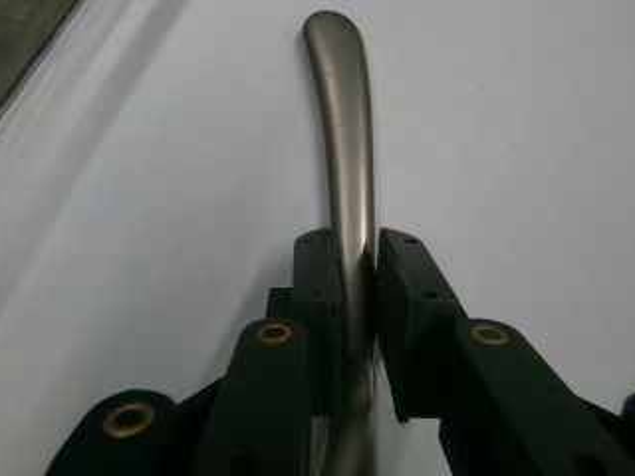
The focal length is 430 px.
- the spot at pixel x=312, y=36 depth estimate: 13.3 cm.
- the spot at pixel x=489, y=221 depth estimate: 12.1 cm.
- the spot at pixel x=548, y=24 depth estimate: 14.6 cm.
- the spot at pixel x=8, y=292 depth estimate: 11.1 cm.
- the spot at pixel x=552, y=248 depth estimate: 11.9 cm.
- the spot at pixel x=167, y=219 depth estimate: 11.8 cm.
